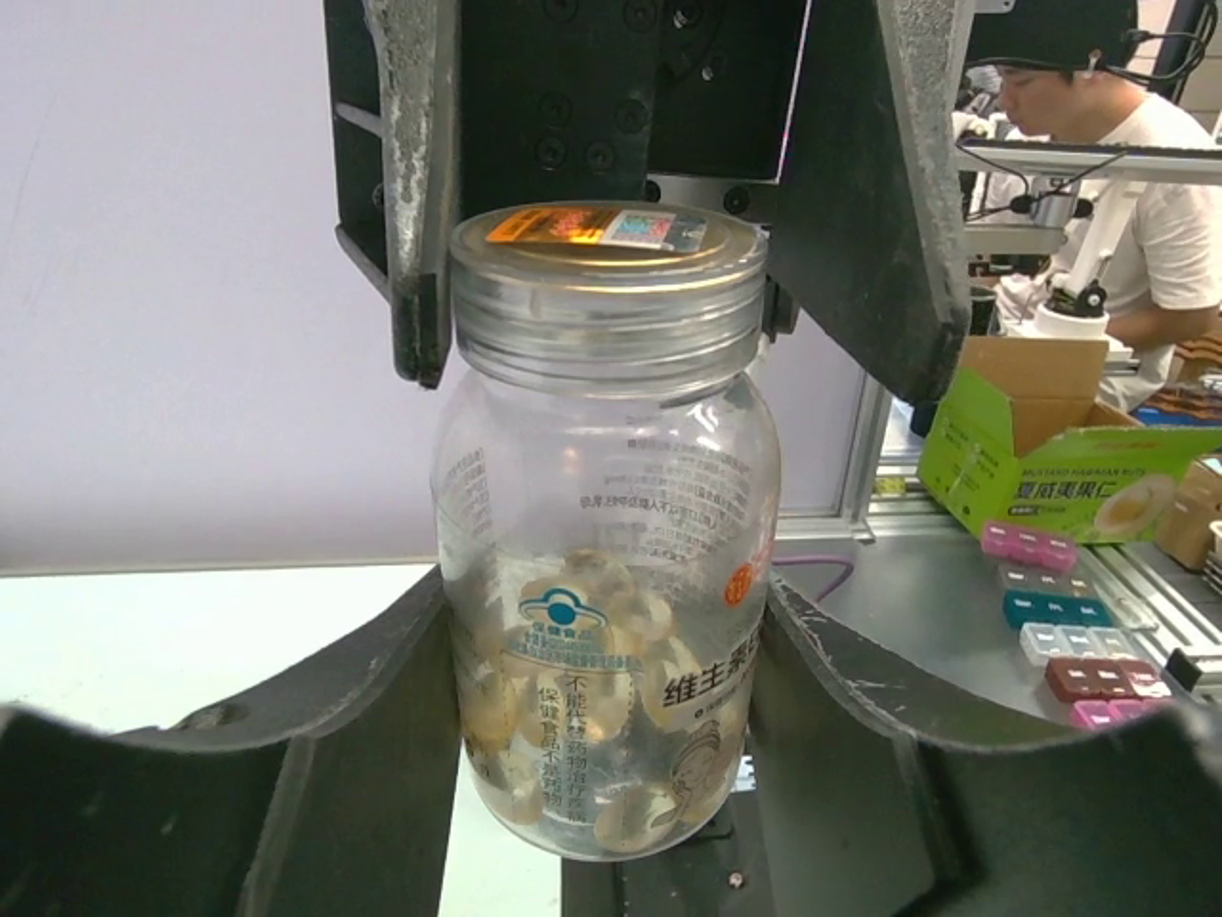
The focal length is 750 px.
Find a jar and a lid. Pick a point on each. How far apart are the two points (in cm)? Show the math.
Jar: pixel (608, 457), depth ≈ 9.2 cm
Lid: pixel (604, 300), depth ≈ 8.3 cm
Difference across the image ≈ 1.7 cm
Depth difference = 9.2 − 8.3 = 0.9 cm
Straight-line distance = √(difference across the image² + depth difference²) = √(1.7² + 0.9²) = 1.9 cm
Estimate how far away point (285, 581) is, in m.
0.771
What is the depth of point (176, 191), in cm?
66.6
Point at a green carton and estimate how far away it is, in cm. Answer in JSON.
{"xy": [1096, 469], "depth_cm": 75.9}
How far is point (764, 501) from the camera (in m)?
0.106
